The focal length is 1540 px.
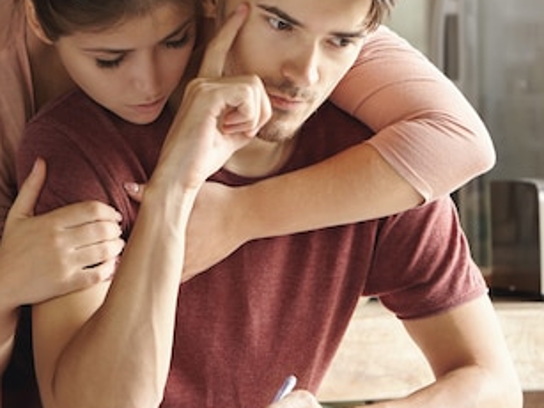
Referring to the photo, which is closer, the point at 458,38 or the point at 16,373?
the point at 16,373

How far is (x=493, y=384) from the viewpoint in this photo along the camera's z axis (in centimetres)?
166

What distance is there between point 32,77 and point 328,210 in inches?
16.3

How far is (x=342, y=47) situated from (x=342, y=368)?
3.28 ft

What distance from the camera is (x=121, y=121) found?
1.77 metres

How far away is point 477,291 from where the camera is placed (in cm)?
180

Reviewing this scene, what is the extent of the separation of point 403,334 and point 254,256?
82cm

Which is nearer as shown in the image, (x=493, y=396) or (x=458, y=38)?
(x=493, y=396)

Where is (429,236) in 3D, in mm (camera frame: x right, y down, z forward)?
(184, 38, 1796)

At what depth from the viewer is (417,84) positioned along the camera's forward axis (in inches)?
70.1

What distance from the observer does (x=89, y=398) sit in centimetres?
159

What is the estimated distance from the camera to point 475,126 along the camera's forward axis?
1766 millimetres

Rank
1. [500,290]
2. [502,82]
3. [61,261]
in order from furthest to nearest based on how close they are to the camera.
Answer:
1. [502,82]
2. [500,290]
3. [61,261]

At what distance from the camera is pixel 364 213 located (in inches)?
67.3

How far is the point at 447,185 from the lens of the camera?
1739mm

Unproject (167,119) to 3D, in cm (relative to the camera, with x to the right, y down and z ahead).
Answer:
(-12, -10, 178)

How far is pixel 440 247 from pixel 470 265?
0.05 m

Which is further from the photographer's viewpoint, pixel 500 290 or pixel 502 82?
pixel 502 82

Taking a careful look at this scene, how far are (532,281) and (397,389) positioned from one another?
361 mm

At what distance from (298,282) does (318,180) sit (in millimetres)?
143

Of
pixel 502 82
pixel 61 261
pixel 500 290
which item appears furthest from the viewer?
pixel 502 82

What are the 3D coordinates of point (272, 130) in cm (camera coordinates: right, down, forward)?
(0, -8, 168)

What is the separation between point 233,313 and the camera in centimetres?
177
